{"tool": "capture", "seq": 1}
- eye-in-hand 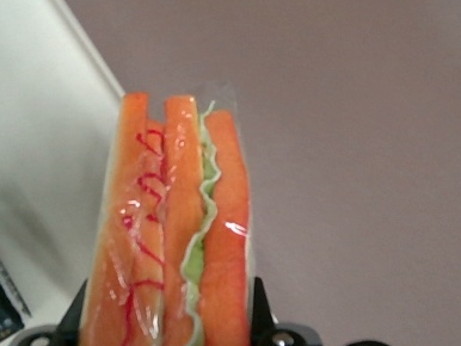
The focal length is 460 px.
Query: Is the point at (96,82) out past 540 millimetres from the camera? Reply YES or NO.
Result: NO
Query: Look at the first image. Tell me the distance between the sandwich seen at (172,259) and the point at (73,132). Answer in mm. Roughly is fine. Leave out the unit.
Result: 189
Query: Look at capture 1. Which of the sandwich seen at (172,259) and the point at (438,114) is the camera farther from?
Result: point at (438,114)
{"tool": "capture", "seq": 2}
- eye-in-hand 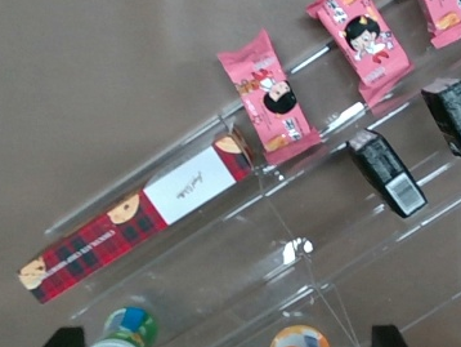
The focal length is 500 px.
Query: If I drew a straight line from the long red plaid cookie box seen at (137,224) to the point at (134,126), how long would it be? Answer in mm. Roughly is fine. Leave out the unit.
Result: 140
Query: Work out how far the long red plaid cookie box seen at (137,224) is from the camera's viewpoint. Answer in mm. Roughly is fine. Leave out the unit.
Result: 456
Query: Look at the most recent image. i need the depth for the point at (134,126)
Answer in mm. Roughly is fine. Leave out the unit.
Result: 552
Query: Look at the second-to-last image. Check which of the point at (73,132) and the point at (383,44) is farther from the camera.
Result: point at (383,44)
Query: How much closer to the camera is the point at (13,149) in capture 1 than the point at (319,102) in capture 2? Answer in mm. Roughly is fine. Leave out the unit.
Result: 250
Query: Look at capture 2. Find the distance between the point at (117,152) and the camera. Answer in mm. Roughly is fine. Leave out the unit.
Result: 559
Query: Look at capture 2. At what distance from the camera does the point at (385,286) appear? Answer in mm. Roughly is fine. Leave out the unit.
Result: 569
